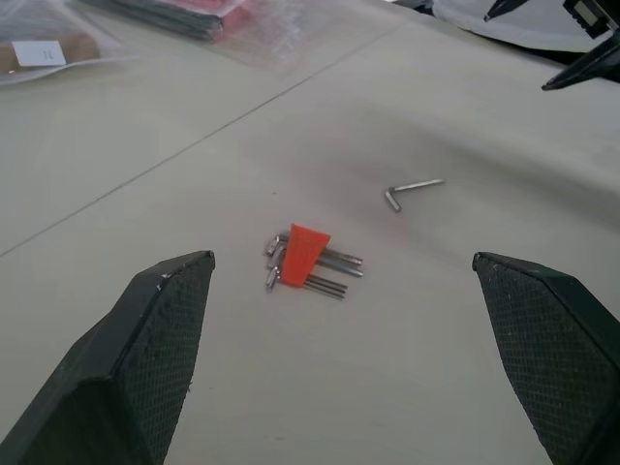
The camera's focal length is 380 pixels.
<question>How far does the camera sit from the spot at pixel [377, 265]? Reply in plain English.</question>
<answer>Somewhere near 27.9cm.</answer>
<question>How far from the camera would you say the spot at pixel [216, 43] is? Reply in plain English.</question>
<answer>That's 48.5cm.</answer>
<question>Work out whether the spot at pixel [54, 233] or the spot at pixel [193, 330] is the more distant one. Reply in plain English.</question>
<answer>I'd go with the spot at pixel [54, 233].</answer>
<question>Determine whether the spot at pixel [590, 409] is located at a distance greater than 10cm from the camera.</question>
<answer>no</answer>
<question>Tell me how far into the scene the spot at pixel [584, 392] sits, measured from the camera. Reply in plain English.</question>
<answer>About 6.3cm from the camera.</answer>
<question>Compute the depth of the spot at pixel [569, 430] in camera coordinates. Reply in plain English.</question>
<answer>Its depth is about 6.6cm.</answer>
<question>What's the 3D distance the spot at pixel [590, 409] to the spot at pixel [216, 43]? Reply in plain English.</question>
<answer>I'd say 52.9cm.</answer>
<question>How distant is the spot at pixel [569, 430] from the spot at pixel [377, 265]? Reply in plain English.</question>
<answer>About 21.3cm, straight-line.</answer>
